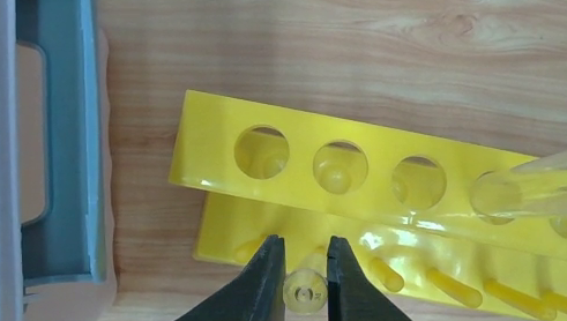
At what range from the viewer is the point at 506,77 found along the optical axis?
0.931 feet

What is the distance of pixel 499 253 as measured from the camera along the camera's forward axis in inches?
10.20

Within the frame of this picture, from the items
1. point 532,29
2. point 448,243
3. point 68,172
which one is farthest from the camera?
point 532,29

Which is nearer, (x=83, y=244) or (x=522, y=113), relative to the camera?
(x=83, y=244)

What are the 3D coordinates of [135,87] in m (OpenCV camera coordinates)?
(-0.085, -0.042, 0.300)

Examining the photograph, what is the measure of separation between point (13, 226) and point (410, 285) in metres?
0.191

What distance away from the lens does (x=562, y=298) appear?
0.237 m

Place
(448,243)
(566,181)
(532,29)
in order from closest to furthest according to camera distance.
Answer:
(566,181)
(448,243)
(532,29)

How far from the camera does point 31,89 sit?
0.174m

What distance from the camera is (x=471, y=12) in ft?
0.950

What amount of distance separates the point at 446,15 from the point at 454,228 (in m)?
0.154

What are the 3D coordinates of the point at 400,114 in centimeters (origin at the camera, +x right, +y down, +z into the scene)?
(6.9, -2.7, 28.7)

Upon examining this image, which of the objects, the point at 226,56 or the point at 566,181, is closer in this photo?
the point at 566,181

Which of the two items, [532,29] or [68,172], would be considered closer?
[68,172]

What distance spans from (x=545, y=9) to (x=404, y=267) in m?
0.175

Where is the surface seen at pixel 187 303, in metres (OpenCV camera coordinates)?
(-0.054, 0.081, 0.284)

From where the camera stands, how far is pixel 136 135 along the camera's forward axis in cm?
29.6

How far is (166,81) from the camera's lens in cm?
29.9

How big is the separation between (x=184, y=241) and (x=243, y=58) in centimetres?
11.2

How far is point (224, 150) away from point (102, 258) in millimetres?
62

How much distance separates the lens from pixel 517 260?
10.15 inches

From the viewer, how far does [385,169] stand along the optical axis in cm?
19.3

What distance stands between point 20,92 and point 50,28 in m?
0.028
